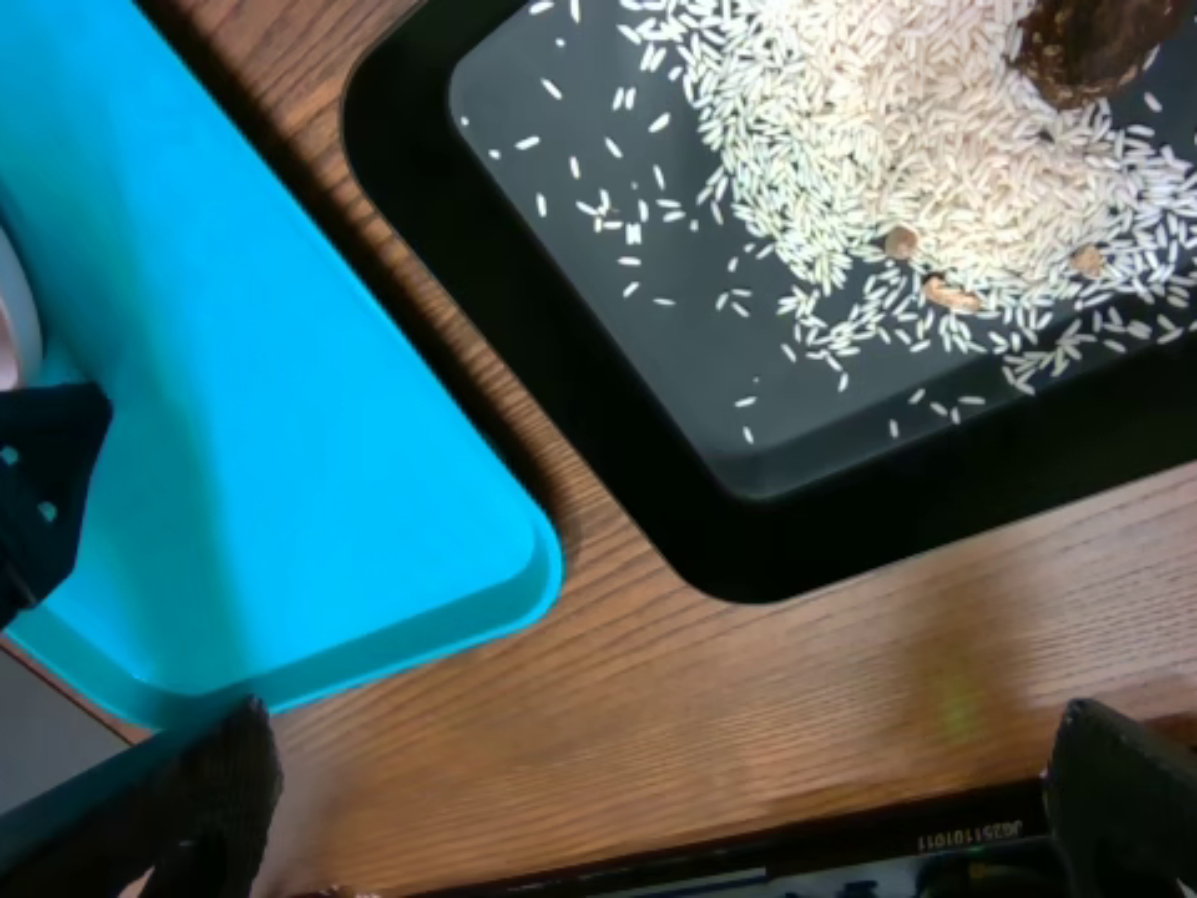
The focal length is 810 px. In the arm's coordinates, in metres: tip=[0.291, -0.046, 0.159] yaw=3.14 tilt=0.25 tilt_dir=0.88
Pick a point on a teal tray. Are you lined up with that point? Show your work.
Teal tray: pixel (320, 545)
Where the gripper would land: (754, 236)
Error right in the picture ≈ -0.170 m
Error up in the picture ≈ -0.145 m
Picture right, in the arm's axes = (cos(yaw), sin(yaw)) = (cos(3.14), sin(3.14)) = (-1.000, 0.002)
Picture up, in the arm's axes = (-sin(yaw), cos(yaw)) = (-0.002, -1.000)
Move = error right × picture right + error up × picture up = -0.170 × (-1.000, 0.002) + (-0.145) × (-0.002, -1.000) = (0.170, 0.145) m
Target = tip + move = (0.291, -0.046) + (0.170, 0.145) = (0.461, 0.099) m
Distance to move = √(0.170² + 0.145²) = 0.223 m
Lined up (within 0.02 m)? 0.223 ≥ 0.02, so no
